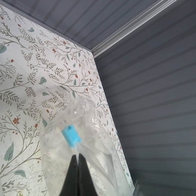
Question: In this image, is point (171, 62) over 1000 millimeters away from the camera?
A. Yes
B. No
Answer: B

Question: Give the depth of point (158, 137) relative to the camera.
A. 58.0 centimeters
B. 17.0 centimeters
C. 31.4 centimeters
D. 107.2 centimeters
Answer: A

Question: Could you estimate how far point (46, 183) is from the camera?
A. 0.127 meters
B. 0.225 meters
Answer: B

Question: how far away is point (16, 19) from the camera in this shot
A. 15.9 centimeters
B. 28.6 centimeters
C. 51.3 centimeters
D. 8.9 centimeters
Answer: B

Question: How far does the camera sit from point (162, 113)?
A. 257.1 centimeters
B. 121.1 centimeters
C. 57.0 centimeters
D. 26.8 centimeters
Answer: C

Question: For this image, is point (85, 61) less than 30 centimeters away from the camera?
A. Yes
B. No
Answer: B

